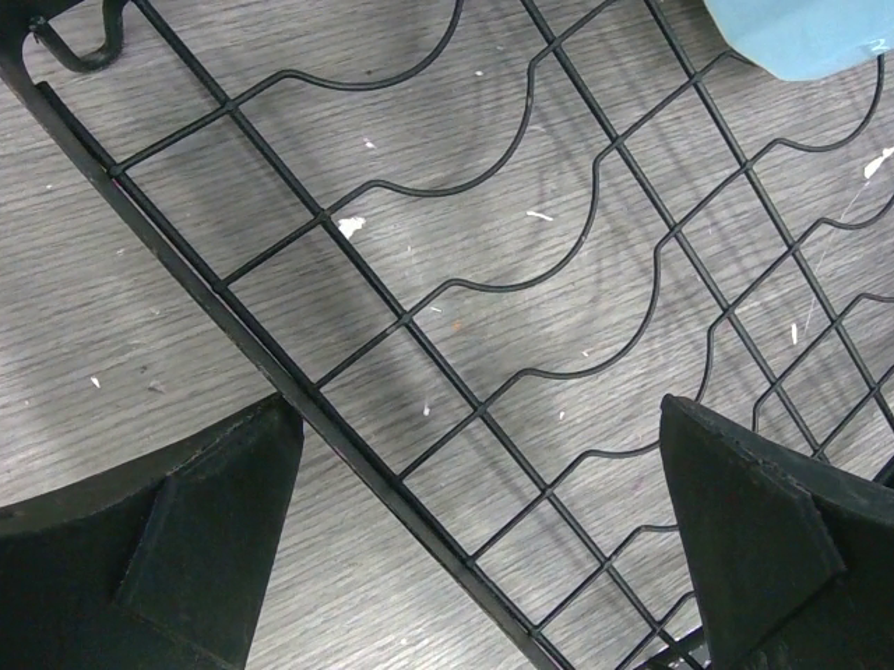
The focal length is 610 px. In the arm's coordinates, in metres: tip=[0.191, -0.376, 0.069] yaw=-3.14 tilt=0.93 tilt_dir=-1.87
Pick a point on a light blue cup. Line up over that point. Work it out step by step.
Light blue cup: pixel (805, 38)
Spot straight below the gripper: (422, 393)
Offset right in the picture ≈ 0.106 m
Offset up in the picture ≈ 0.111 m
Picture right, in the arm's axes = (cos(yaw), sin(yaw)) = (cos(-3.14), sin(-3.14)) = (-1.000, -0.002)
Picture up, in the arm's axes = (-sin(yaw), cos(yaw)) = (0.002, -1.000)
Move = offset right * picture right + offset up * picture up = 0.106 * (-1.000, -0.002) + 0.111 * (0.002, -1.000) = (-0.106, -0.111) m
New position = tip + move = (0.191, -0.376) + (-0.106, -0.111) = (0.085, -0.487) m
Distance to move = sqrt((-0.106)^2 + (-0.111)^2) = 0.153 m
Lined up already (within 0.02 m)? 0.153 >= 0.02, so no
